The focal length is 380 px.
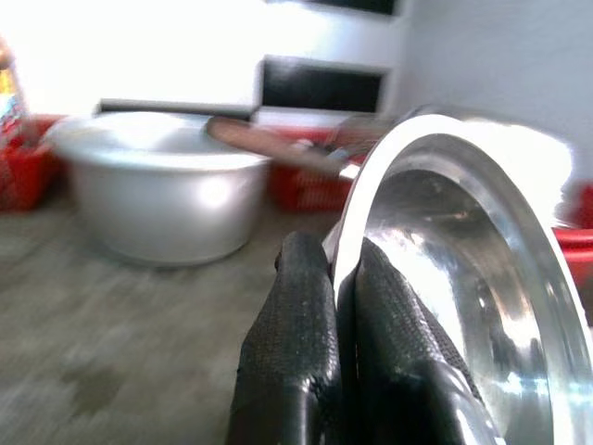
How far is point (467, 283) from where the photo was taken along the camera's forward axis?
6.86 inches

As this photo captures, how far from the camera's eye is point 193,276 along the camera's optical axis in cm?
37.3

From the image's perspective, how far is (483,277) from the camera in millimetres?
176

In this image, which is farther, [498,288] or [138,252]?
[138,252]

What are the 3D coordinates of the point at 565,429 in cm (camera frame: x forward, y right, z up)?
(15.0, 10.6, -8.3)

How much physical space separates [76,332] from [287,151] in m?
0.210

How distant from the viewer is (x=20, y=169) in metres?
0.432

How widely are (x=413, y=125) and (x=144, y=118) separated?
1.406 ft

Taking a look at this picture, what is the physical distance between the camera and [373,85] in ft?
2.551

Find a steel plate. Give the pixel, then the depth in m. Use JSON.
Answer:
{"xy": [462, 279], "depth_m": 0.174}

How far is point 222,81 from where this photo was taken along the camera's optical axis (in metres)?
0.683

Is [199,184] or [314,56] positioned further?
[314,56]

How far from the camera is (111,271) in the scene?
1.203 ft

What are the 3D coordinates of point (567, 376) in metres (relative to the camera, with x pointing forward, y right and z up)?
(0.158, 0.113, -0.066)

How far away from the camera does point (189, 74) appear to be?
2.177 ft

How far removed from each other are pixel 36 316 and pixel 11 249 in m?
0.131

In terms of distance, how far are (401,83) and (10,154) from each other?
68.9 centimetres

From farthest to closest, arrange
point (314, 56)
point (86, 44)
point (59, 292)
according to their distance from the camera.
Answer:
point (314, 56), point (86, 44), point (59, 292)
